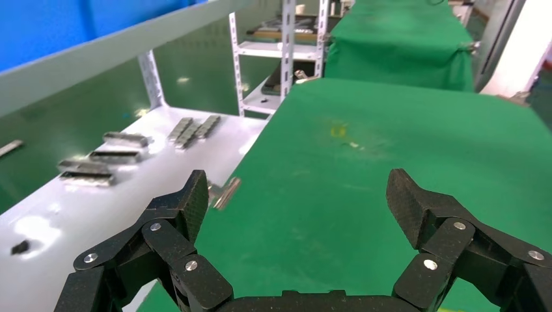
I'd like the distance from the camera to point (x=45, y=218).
roughly 0.561 metres
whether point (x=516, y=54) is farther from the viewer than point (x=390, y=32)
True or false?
true
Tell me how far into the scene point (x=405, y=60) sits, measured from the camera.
roughly 1.131 metres
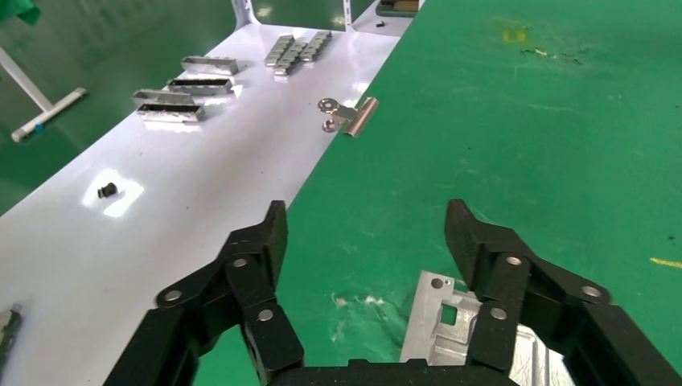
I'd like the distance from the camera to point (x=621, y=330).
roughly 0.085 metres
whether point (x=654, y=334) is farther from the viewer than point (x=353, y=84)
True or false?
false
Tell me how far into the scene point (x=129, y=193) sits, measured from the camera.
roughly 0.510 metres
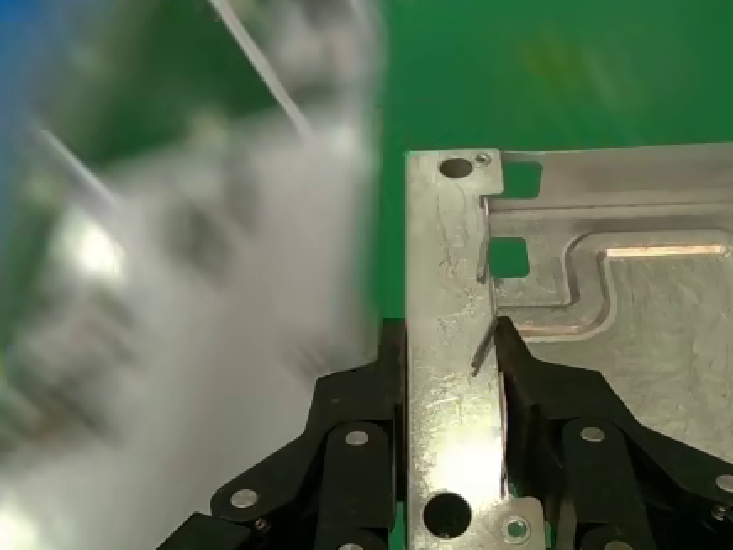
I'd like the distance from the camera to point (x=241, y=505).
roughly 0.107 metres
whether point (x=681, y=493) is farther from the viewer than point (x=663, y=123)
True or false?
false
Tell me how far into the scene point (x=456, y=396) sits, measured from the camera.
roughly 0.146 metres
